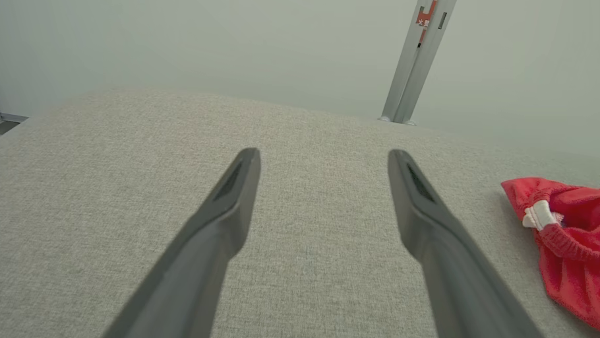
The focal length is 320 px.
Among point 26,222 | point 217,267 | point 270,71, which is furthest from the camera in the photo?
point 270,71

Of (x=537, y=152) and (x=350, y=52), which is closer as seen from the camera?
(x=537, y=152)

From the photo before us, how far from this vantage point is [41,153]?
30.4cm

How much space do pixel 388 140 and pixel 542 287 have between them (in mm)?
222

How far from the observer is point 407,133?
1.443ft

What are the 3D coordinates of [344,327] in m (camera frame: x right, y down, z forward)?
(0.028, 0.099, 0.209)

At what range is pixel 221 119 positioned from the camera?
0.389 meters

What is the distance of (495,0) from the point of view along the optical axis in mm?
613

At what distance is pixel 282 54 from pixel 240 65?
3.92 inches

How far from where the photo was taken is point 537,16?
62.4 centimetres

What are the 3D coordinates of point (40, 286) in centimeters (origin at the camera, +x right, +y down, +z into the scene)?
(-15.8, 7.2, 20.2)

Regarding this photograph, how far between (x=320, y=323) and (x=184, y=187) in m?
0.157

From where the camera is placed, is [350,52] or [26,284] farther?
[350,52]

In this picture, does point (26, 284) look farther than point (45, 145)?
No

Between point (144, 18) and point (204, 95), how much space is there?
361 mm

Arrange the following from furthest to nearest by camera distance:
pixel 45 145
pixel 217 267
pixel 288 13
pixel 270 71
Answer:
1. pixel 270 71
2. pixel 288 13
3. pixel 45 145
4. pixel 217 267

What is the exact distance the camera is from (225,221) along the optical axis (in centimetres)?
8.1

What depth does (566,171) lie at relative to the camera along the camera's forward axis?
0.423 metres

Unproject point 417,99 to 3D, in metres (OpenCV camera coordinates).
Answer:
(0.281, -0.167, 0.749)

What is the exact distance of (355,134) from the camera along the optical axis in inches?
16.06

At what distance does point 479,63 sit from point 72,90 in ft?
3.152

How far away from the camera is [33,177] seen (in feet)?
0.903

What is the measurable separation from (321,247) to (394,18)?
1.881 feet
